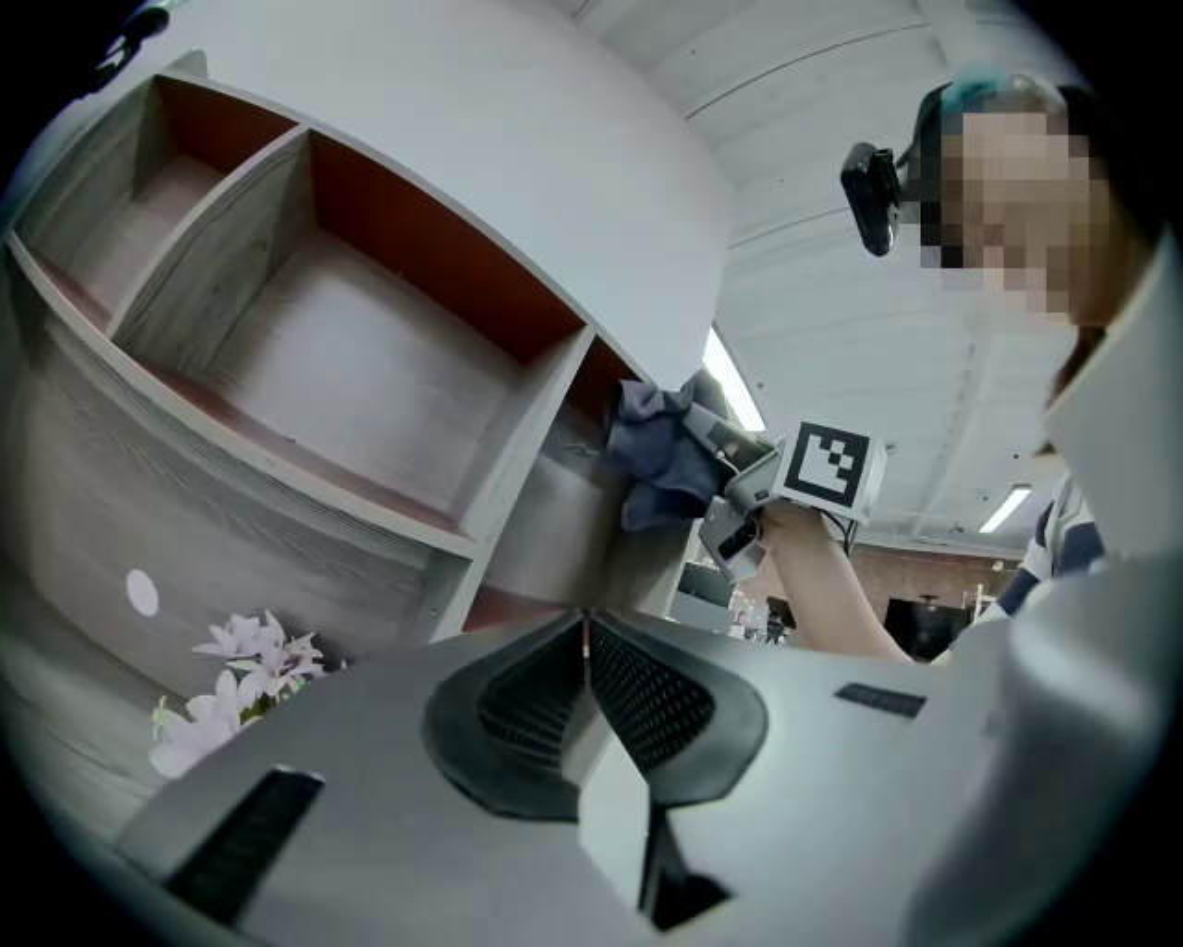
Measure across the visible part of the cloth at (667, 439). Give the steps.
True size: about 14.1 cm
Edges: (661, 391), (679, 521)
Size in the image = sqrt((679 - 661)^2 + (521 - 391)^2) = 131 px
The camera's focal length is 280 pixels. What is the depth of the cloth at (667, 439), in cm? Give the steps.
Distance from the camera = focal length * true size / size in the image = 280 * 14.1 / 131 = 30.1 cm
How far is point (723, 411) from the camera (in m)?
0.28
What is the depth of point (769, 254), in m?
1.18
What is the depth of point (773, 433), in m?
2.65
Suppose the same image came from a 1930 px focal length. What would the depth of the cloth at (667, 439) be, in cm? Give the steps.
Distance from the camera = focal length * true size / size in the image = 1930 * 14.1 / 131 = 207.7 cm
